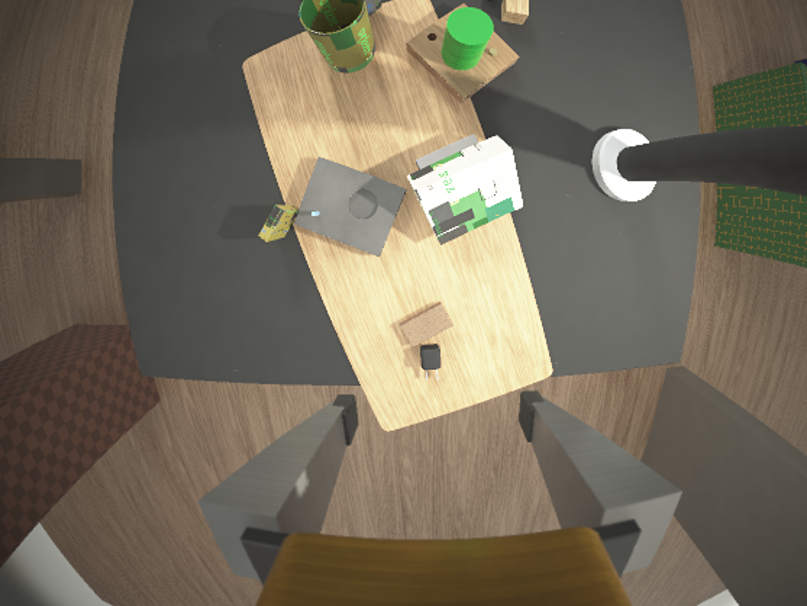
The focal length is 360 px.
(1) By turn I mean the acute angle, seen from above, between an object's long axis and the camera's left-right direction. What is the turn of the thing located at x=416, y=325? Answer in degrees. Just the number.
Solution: 30
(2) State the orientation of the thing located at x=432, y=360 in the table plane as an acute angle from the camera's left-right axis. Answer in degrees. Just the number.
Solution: 85
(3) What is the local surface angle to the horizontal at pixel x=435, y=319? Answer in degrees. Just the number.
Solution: 0
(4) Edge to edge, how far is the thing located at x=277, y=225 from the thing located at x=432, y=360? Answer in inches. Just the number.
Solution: 8.1
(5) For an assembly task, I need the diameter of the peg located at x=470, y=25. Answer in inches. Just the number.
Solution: 1.7
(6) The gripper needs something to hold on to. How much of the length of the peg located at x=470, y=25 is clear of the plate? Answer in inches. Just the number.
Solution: 2.7
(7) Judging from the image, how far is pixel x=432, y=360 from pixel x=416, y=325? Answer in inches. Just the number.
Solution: 1.8
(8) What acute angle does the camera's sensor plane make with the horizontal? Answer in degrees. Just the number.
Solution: 15
